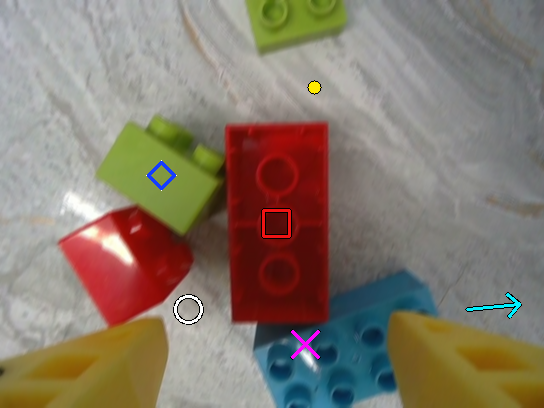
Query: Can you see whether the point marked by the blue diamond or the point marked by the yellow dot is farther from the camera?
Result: the point marked by the yellow dot
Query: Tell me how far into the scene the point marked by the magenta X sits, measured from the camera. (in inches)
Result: 4.5 inches
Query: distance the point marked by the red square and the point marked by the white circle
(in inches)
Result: 2.2 inches
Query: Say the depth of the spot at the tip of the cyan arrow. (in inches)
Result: 5.1 inches
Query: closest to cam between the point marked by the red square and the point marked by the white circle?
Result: the point marked by the red square
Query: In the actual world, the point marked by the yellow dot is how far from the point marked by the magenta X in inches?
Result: 3.6 inches
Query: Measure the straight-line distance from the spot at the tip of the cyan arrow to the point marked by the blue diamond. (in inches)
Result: 5.6 inches
